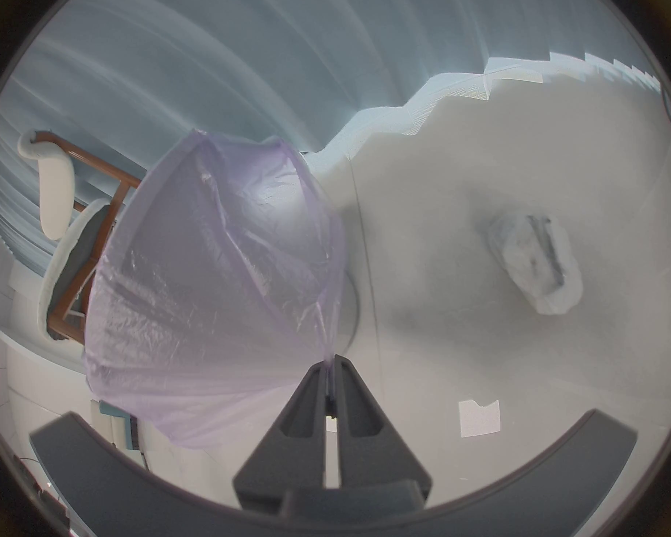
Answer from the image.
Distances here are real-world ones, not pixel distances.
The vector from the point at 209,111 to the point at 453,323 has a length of 58.9cm.
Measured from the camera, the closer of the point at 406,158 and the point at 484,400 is the point at 484,400.
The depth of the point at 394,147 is 32.1cm.
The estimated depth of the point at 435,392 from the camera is 15.7cm.
